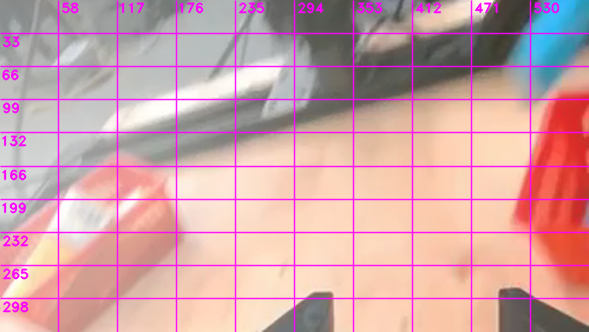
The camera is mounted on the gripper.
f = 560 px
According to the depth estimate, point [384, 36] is 556 mm from the camera.
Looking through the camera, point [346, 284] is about 353 mm away.
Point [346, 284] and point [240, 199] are 169 mm apart.
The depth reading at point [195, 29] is 4143 mm.
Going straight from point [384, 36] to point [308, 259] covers 268 mm.
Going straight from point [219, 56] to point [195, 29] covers 740 mm.
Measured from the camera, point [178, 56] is 3843 mm away.
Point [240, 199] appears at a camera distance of 494 mm.
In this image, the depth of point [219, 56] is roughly 3510 mm.
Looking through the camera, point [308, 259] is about 390 mm away.
